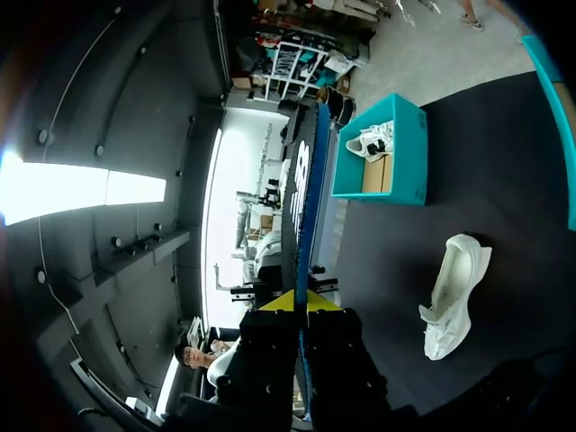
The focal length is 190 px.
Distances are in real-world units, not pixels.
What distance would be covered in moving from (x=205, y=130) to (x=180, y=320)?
5596 mm

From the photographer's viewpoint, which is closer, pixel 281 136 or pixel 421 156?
pixel 421 156

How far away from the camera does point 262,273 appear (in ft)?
0.770

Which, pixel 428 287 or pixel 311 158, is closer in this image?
pixel 311 158

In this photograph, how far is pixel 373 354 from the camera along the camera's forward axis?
522 mm

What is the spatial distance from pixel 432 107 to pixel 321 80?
3594mm

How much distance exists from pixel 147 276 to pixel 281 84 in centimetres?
523.6

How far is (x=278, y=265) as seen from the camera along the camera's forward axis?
0.243 metres

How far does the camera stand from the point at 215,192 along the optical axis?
174.25 inches

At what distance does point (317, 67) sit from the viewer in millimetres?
2759

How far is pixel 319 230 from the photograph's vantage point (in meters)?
1.269

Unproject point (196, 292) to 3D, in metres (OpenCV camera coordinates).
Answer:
(-3.061, 2.045, 4.583)

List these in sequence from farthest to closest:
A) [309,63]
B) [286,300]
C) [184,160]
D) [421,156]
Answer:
[184,160] > [309,63] > [421,156] > [286,300]

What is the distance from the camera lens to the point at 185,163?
13.452 feet

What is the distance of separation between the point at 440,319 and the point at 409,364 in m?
0.300

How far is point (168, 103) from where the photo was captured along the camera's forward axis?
100.00 inches

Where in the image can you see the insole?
(301, 180)

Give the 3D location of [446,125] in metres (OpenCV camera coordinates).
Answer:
(0.391, -0.260, 0.351)
